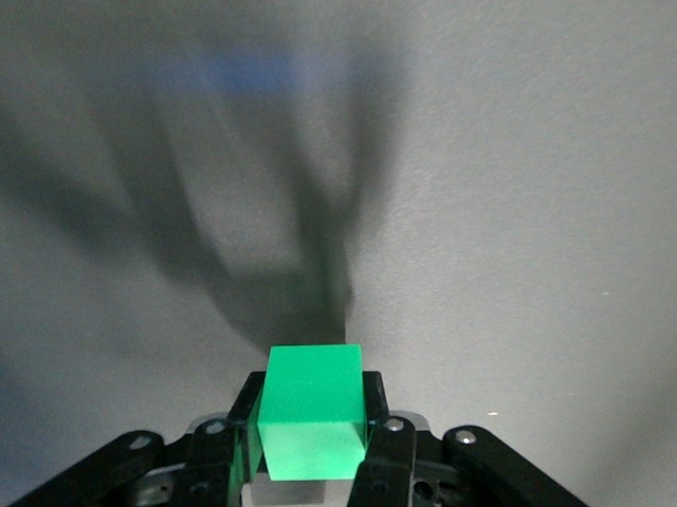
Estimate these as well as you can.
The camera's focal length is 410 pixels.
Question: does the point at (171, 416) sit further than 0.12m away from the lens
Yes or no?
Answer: Yes

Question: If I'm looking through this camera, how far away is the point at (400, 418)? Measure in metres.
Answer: 0.120m

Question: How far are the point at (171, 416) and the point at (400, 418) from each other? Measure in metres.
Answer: 0.144m

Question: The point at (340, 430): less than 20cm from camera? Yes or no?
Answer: Yes

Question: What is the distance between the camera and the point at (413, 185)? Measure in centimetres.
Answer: 14.3cm

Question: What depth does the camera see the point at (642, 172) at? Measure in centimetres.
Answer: 14.7cm

